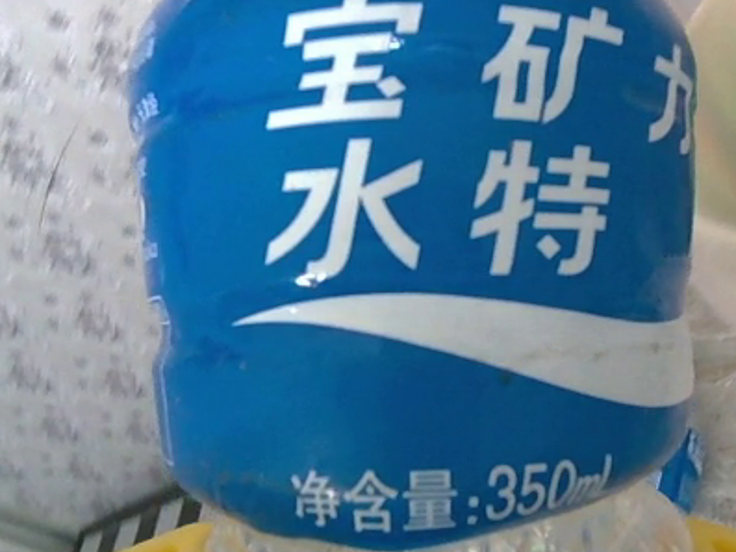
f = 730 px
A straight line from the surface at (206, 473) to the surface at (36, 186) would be 22.0 in long.
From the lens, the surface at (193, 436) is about 2.5 in away.
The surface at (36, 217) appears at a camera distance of 23.0 in.
